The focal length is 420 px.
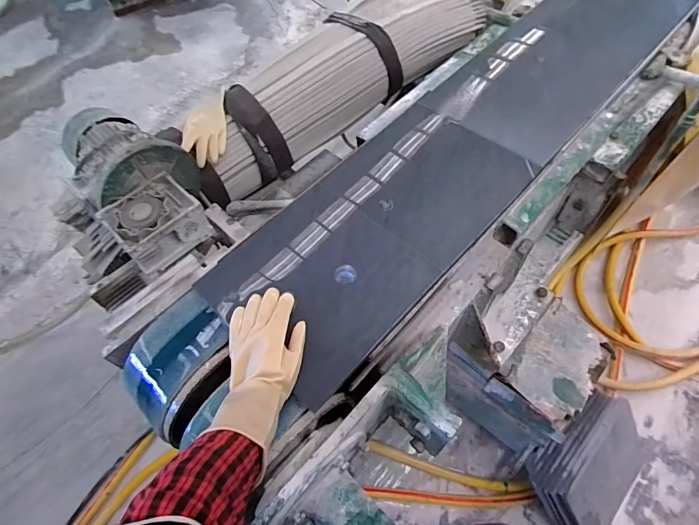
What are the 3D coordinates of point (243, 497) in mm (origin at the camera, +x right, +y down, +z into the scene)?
(-103, 229, 407)

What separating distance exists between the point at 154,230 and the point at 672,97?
1.150 meters

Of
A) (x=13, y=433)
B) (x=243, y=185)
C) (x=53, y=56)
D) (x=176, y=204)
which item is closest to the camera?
(x=176, y=204)

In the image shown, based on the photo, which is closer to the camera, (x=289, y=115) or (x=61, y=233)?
(x=289, y=115)

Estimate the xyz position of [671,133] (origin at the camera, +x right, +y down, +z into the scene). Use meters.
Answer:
(0.812, -0.323, 1.053)

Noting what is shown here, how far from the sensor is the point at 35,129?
176.6 cm

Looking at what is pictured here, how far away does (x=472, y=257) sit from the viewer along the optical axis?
2.941 ft

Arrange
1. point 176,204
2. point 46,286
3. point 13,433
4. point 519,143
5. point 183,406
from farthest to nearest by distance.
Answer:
1. point 46,286
2. point 13,433
3. point 519,143
4. point 176,204
5. point 183,406

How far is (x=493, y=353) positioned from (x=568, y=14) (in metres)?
0.860

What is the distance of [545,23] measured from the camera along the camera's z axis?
3.373ft

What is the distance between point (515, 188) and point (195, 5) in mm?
2373

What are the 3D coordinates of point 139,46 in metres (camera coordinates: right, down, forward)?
(-1.106, -1.138, 2.206)

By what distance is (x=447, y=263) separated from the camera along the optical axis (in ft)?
2.325

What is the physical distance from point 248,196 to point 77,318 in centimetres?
79.7

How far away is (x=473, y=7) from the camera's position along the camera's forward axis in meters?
1.115

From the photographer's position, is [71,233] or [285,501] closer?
[285,501]

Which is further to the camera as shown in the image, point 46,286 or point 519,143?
point 46,286

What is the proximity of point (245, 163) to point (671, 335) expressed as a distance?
1.458m

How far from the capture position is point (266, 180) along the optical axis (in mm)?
1088

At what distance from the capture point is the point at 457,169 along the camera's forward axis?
2.677 ft

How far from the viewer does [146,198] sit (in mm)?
743

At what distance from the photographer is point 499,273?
2.880 feet

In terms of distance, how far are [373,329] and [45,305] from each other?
4.267 ft
